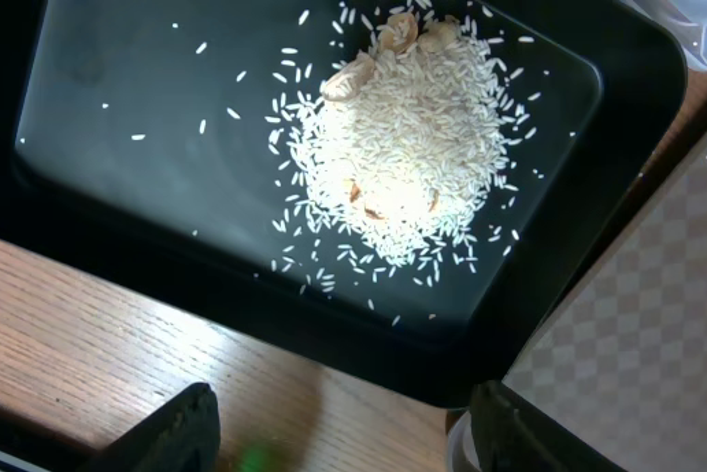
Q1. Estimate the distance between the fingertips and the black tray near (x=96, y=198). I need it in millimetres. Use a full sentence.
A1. The gap from the gripper tips to the black tray is around 184 millimetres.

